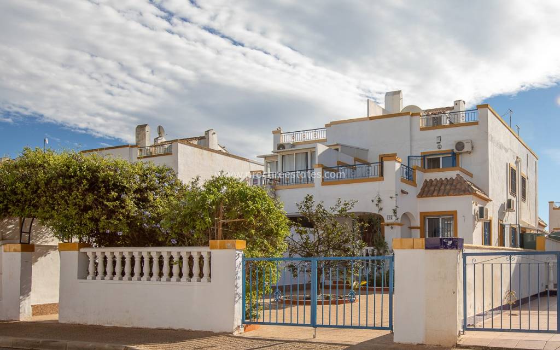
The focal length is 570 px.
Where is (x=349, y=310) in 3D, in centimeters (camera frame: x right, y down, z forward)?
(168, 325, 1371)

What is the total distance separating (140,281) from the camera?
11.1m

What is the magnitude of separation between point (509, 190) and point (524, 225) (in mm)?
3492

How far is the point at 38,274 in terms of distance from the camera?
13.9 metres

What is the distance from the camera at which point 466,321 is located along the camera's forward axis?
8.67m

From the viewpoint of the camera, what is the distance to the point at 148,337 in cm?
991

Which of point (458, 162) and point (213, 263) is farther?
point (458, 162)

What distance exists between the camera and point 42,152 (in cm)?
1305

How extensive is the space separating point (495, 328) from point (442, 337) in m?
1.20

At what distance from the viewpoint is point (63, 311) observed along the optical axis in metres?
11.9

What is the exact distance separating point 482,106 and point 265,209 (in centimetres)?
1804

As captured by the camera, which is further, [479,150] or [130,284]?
[479,150]

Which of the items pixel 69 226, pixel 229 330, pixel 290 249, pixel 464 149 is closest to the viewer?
pixel 229 330

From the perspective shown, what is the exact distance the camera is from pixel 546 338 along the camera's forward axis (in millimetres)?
8703

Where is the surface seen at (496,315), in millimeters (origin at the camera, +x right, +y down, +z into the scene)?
(4723, 3055, 12430)

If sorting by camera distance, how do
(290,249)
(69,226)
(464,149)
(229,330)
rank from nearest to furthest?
(229,330) < (69,226) < (290,249) < (464,149)

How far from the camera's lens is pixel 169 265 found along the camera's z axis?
11039 mm

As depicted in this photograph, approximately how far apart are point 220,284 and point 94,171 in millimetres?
3926

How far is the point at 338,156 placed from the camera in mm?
27672

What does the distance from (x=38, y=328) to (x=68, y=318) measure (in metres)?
0.62

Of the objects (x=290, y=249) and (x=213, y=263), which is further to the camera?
(x=290, y=249)

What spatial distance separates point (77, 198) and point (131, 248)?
1.61m

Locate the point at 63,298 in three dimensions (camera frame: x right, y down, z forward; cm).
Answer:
(-452, 258, 1194)
